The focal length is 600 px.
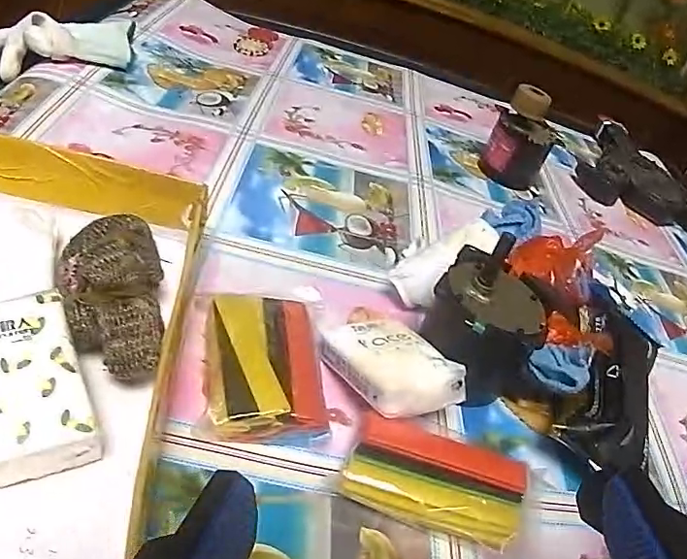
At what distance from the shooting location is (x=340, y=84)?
2.009 ft

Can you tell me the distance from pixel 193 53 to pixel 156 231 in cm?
31.4

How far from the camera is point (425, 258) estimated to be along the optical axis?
1.155 feet

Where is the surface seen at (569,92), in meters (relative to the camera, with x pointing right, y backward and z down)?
(0.544, -1.360, -0.473)

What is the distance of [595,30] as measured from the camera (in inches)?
52.52

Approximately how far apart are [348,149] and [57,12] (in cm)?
120.7

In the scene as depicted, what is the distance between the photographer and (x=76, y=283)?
250 millimetres

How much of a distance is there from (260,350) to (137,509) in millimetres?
109

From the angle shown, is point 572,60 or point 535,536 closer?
point 535,536

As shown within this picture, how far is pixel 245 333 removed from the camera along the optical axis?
11.02 inches

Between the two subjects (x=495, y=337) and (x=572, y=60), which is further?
(x=572, y=60)

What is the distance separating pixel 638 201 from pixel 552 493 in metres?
0.43

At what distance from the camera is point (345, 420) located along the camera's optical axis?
27.9 centimetres

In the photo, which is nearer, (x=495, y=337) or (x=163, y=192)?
(x=495, y=337)

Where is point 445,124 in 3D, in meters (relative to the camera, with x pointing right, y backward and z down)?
(0.105, -0.613, -0.165)

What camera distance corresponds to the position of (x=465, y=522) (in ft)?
0.76

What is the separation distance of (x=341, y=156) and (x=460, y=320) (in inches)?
9.48

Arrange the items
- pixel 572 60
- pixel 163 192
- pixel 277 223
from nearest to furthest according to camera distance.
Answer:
pixel 163 192
pixel 277 223
pixel 572 60

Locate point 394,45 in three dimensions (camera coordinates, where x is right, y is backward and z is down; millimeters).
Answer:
(106, -1321, -547)

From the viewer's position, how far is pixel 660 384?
0.37 metres

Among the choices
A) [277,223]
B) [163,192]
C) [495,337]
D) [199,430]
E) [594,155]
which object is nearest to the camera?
[199,430]

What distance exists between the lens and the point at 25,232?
0.27 metres

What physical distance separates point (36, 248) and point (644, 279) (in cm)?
47.3
